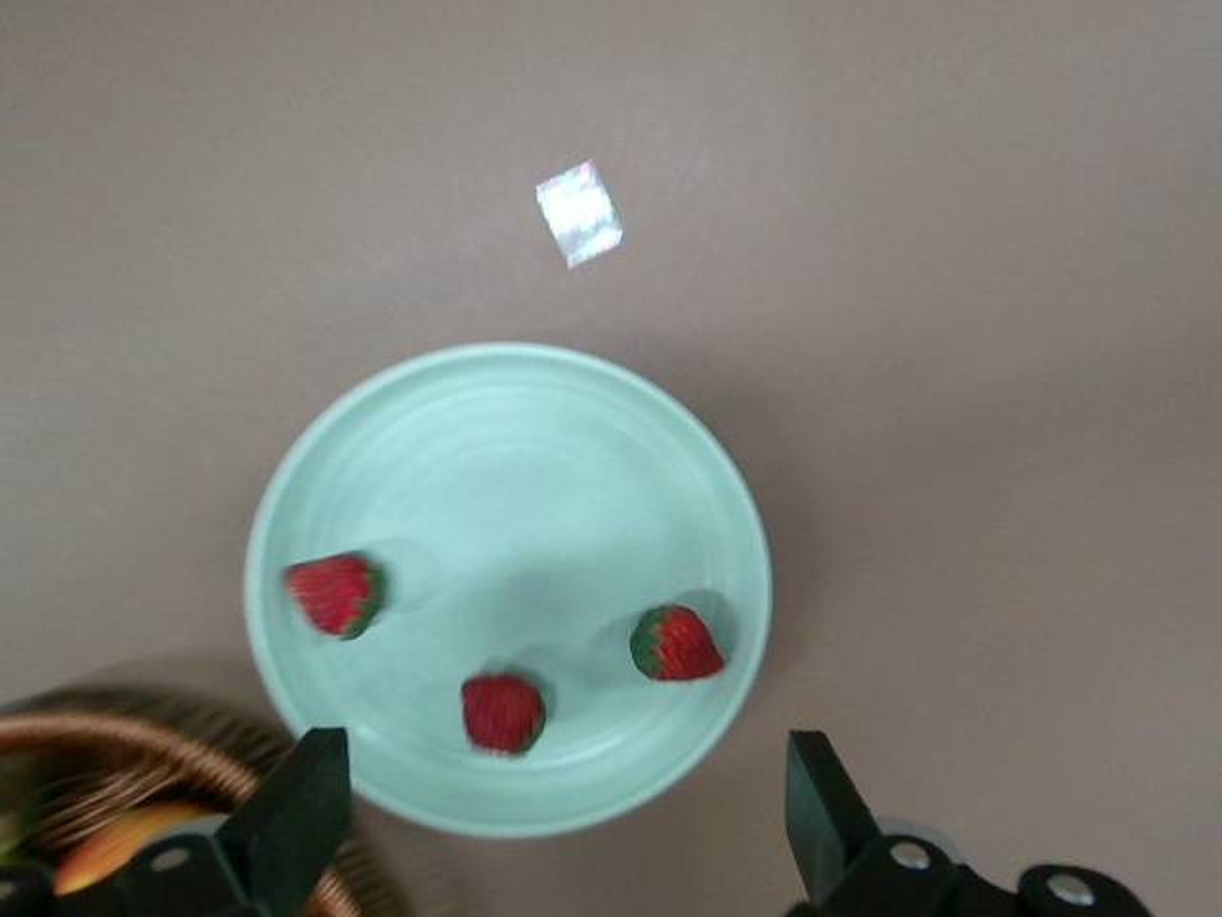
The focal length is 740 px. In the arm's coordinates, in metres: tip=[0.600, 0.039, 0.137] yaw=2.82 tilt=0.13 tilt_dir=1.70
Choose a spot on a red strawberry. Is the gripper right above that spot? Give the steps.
Red strawberry: pixel (673, 644)
Going straight down, the gripper lands at: (571, 546)
Offset right in the image: about 0.038 m
Offset up in the image: about -0.033 m
Image right, in the arm's axes = (cos(yaw), sin(yaw)) = (cos(2.82), sin(2.82)) = (-0.949, 0.316)
Image up, in the arm's axes = (-sin(yaw), cos(yaw)) = (-0.316, -0.949)
Move = offset right * image right + offset up * image up = 0.038 * (-0.949, 0.316) + (-0.033) * (-0.316, -0.949) = (-0.026, 0.043) m
Goal = tip + move = (0.600, 0.039) + (-0.026, 0.043) = (0.574, 0.082) m
Distance to move = sqrt((-0.026)^2 + 0.043^2) = 0.050 m
Lined up (within 0.02 m)? 0.050 >= 0.02, so no
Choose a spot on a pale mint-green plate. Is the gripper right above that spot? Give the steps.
Pale mint-green plate: pixel (537, 497)
Going straight down, the gripper lands at: (571, 546)
Offset right in the image: about -0.014 m
Offset up in the image: about 0.022 m
Image right, in the arm's axes = (cos(yaw), sin(yaw)) = (cos(2.82), sin(2.82)) = (-0.949, 0.316)
Image up, in the arm's axes = (-sin(yaw), cos(yaw)) = (-0.316, -0.949)
Move = offset right * image right + offset up * image up = -0.014 * (-0.949, 0.316) + 0.022 * (-0.316, -0.949) = (0.006, -0.025) m
Goal = tip + move = (0.600, 0.039) + (0.006, -0.025) = (0.606, 0.014) m
Distance to move = sqrt(0.006^2 + (-0.025)^2) = 0.026 m
Lined up (within 0.02 m)? 0.026 >= 0.02, so no
